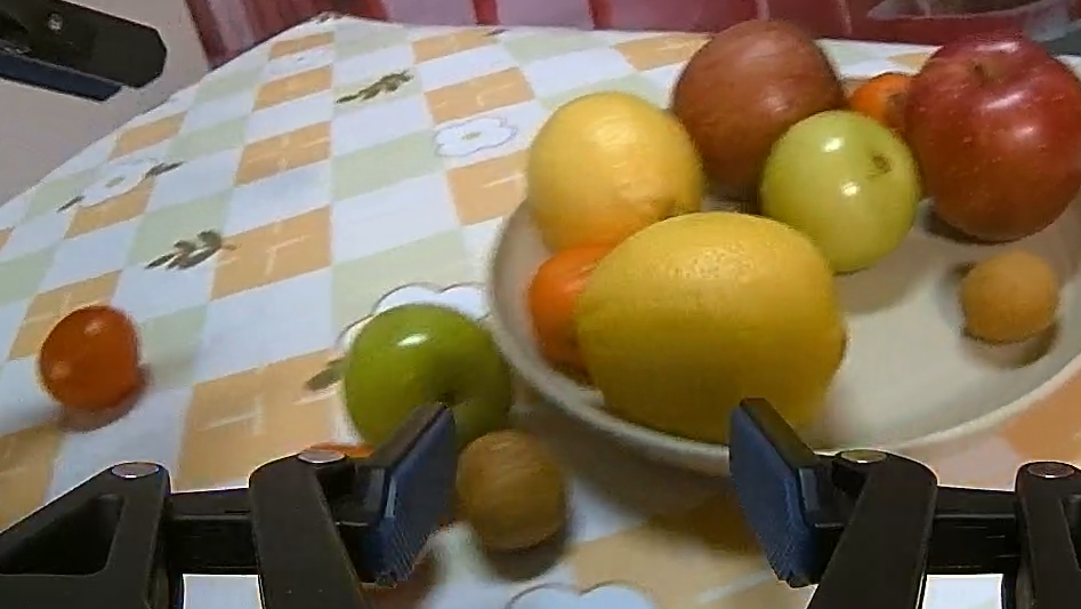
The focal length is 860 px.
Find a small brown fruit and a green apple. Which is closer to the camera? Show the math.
Small brown fruit: at (513, 494), depth: about 18.5 cm
Green apple: at (842, 184), depth: about 23.0 cm
Comparison: 18.5 < 23.0
Answer: small brown fruit
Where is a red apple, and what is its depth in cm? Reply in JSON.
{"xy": [994, 117], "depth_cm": 21.9}
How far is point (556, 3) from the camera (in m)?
0.933
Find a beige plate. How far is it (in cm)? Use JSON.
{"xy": [912, 385], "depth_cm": 20.9}
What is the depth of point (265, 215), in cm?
38.1
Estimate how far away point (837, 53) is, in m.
0.422
